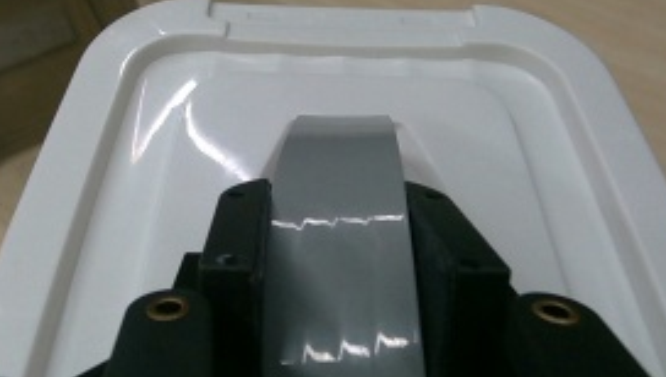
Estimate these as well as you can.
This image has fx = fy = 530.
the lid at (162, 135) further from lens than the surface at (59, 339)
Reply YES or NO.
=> YES
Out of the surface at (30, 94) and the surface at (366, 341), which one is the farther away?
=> the surface at (30, 94)
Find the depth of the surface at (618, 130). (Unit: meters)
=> 0.158 metres
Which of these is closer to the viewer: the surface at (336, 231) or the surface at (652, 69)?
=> the surface at (336, 231)
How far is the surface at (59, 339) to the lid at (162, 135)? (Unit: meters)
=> 0.074 metres
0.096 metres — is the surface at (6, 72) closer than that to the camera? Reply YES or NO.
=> NO
